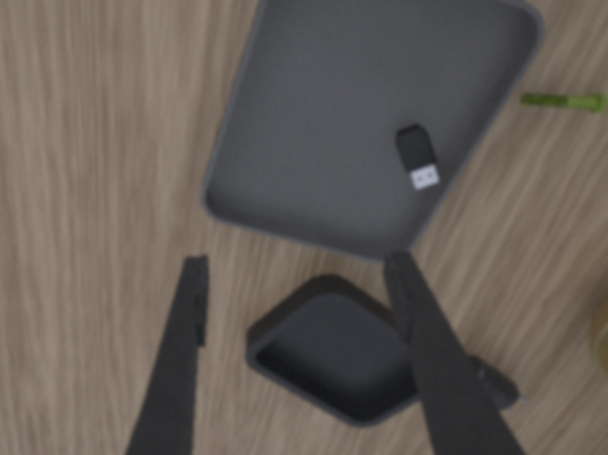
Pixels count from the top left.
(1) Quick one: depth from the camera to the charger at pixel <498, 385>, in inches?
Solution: Approximately 15.5 inches.
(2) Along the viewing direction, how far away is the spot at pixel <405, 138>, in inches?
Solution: Approximately 11.3 inches.
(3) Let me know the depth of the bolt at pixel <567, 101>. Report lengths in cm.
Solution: Approximately 28.5 centimetres.
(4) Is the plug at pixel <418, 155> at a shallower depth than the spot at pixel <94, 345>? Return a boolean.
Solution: True
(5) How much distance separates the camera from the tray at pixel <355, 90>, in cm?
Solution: Approximately 27.6 centimetres.
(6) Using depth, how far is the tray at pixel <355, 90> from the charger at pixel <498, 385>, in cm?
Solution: Approximately 23.1 centimetres.
